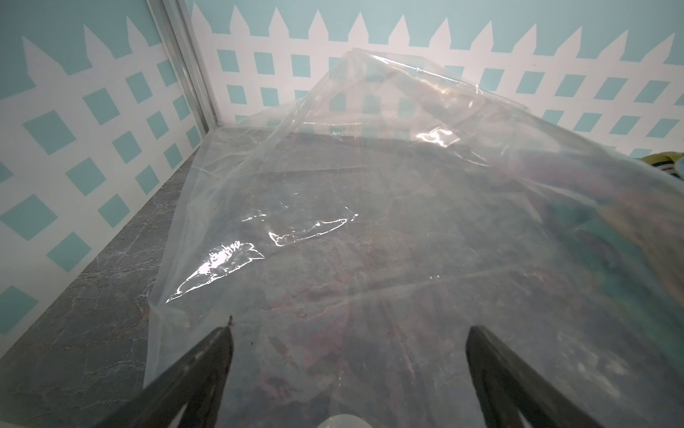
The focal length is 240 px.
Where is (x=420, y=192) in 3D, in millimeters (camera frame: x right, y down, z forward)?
(100, -20, 315)

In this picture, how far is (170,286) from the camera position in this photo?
0.22 m

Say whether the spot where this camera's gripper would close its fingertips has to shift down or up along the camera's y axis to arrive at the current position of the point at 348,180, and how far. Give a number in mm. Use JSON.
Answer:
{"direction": "up", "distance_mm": 86}

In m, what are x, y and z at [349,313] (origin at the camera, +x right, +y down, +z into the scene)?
(0.004, 0.084, 0.203)

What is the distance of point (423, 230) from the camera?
0.886 feet

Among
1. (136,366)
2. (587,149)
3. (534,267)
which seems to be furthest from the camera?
(587,149)

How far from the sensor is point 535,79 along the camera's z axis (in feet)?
1.21

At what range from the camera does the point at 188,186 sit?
0.31 metres

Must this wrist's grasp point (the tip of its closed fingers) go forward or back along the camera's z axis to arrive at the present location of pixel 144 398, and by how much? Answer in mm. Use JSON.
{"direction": "back", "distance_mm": 33}

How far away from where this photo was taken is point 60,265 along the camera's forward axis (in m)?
0.24

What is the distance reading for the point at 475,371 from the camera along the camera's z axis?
0.09 m

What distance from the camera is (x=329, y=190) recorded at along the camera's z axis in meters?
0.31

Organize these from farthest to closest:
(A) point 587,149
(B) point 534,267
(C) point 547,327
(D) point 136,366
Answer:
(A) point 587,149 > (B) point 534,267 > (C) point 547,327 > (D) point 136,366

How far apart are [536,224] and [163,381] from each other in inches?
13.89

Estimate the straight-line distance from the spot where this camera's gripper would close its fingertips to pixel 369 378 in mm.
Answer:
101

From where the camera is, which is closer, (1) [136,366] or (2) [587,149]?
(1) [136,366]

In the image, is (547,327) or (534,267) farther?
(534,267)

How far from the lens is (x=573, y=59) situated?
1.141ft

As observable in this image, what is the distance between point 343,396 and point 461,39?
16.80 inches

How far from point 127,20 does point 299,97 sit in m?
0.23

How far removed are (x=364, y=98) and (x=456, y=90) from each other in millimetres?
147

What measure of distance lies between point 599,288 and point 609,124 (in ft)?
1.09

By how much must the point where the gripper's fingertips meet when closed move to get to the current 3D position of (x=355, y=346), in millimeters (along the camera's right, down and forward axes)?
(8, 50, 90)

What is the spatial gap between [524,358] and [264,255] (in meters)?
0.23

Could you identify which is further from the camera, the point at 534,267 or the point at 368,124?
the point at 368,124

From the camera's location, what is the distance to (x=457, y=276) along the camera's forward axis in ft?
0.76

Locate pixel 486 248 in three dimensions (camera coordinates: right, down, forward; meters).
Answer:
(0.151, 0.040, 0.256)
